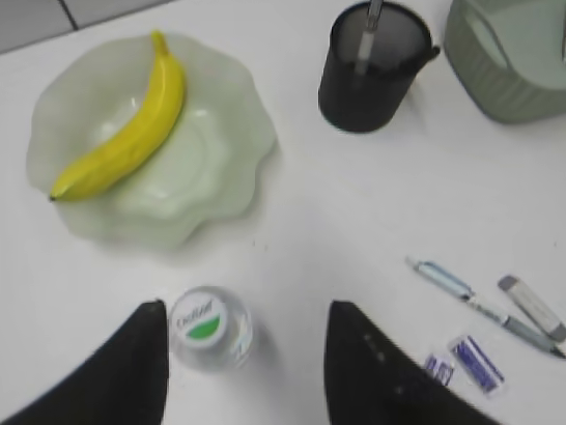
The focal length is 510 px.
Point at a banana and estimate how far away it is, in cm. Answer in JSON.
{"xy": [90, 175], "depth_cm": 43.1}
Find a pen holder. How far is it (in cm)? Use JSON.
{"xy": [357, 103], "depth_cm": 44.2}
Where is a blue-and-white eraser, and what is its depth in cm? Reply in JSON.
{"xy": [479, 367], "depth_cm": 42.0}
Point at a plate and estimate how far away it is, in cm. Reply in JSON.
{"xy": [198, 178], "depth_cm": 48.9}
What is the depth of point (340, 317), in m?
0.106
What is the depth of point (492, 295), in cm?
44.9
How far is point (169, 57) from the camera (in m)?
0.478
